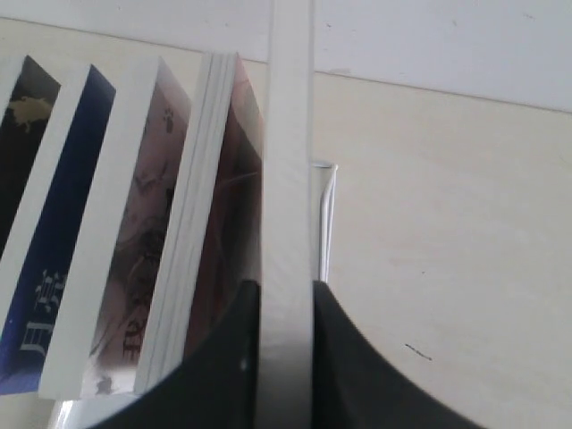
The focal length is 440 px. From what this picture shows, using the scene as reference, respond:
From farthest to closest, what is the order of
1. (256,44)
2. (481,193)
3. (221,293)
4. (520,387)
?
(256,44) > (481,193) > (520,387) > (221,293)

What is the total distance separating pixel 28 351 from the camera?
183 mm

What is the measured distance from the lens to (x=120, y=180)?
7.28 inches

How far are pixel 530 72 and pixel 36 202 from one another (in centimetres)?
37.3

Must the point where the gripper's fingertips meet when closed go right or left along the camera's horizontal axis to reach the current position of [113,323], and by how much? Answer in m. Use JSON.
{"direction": "left", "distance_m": 0.068}

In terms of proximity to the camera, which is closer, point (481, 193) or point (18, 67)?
point (18, 67)

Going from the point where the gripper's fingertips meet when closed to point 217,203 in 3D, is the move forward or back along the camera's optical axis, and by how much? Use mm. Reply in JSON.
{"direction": "forward", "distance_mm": 66}

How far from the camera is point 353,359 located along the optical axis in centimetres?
8.0

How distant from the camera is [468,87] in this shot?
0.406 meters

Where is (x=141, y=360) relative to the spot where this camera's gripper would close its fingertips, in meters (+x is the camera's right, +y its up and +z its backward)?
(-0.051, -0.027, -0.039)

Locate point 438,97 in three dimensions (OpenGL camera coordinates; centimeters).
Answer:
(14.4, 9.3, -41.7)

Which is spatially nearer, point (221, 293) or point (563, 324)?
point (221, 293)

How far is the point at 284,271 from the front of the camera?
9.3 cm

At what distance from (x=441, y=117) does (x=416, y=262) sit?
0.139m

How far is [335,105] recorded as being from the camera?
42.5cm

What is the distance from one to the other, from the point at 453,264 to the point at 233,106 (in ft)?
0.827

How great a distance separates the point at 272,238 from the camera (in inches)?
3.72

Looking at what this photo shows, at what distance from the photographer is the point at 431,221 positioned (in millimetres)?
379

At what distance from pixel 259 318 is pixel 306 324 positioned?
11 millimetres

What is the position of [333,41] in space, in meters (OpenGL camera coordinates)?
(0.043, 0.137, -0.392)

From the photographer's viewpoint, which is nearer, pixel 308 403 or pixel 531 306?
pixel 308 403

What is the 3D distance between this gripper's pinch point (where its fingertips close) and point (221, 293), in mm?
88

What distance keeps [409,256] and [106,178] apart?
26.5cm

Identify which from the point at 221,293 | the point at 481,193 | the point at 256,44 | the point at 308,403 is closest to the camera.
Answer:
the point at 308,403

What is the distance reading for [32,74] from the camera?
216 mm

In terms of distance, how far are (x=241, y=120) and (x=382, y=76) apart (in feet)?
0.811

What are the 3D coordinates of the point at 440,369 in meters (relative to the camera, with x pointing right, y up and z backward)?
(0.119, -0.133, -0.341)
